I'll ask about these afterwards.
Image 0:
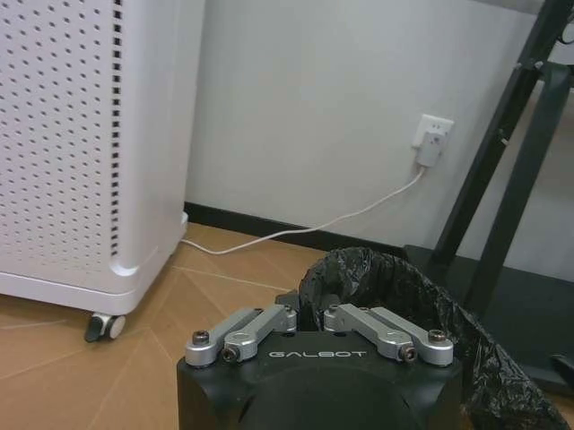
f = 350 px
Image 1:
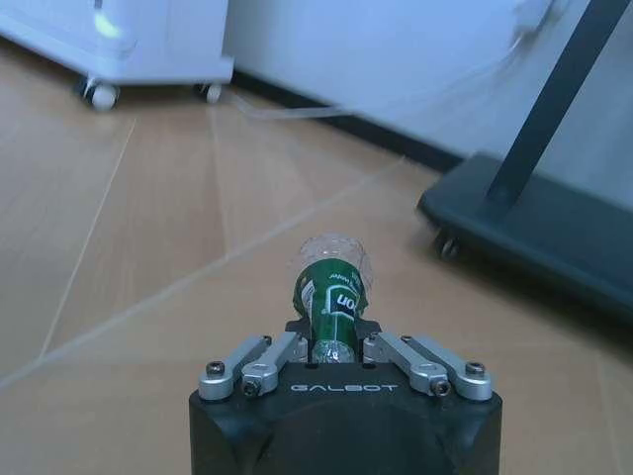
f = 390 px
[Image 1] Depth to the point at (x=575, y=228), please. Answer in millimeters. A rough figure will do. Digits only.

552

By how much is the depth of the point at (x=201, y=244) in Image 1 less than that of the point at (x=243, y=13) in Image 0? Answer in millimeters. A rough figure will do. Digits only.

381

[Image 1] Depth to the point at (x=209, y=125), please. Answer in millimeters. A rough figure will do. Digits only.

797

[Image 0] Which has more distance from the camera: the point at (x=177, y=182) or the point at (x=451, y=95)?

point at (x=451, y=95)

